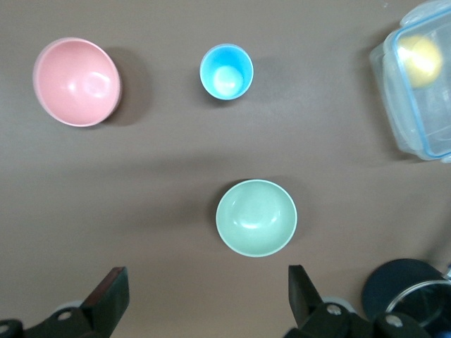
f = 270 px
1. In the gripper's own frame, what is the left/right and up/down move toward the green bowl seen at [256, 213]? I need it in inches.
Right 3 in and down 2 in
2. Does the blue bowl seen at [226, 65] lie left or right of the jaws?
Right
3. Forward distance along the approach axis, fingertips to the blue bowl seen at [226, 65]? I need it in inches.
12 in
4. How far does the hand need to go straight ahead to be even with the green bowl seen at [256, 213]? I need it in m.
0.33 m
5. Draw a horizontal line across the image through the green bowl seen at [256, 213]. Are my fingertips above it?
No
